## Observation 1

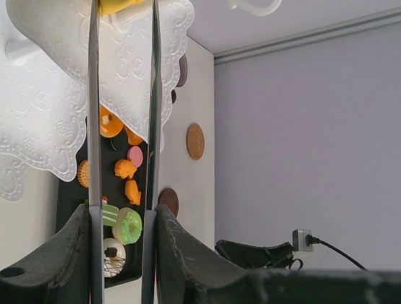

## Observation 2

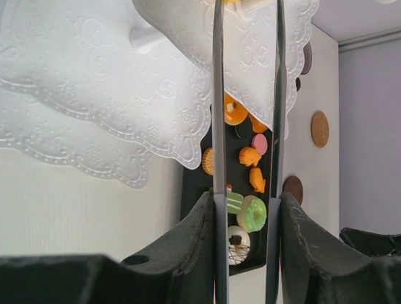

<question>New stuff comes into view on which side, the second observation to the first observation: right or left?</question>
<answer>right</answer>
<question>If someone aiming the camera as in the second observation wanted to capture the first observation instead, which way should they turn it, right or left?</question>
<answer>right</answer>
